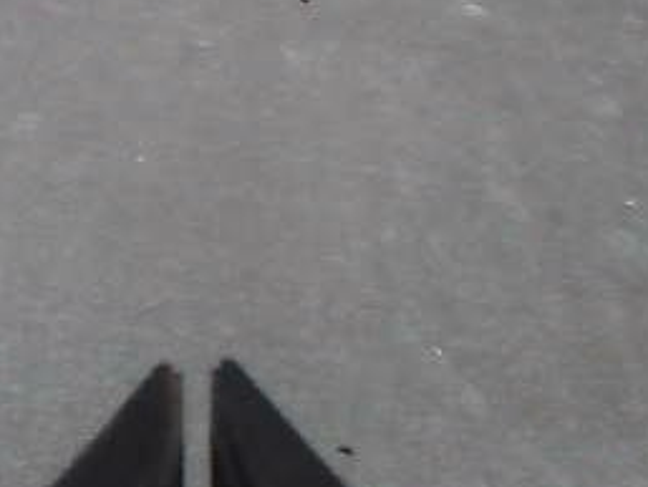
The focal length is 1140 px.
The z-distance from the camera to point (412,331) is 0.326 m.
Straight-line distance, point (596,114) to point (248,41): 0.136 m.
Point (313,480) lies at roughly 0.098 m from the camera.
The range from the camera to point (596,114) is 0.450 m.
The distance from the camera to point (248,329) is 0.312 m.
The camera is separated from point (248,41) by 0.438 m.
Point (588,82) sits 0.470 m from the camera.
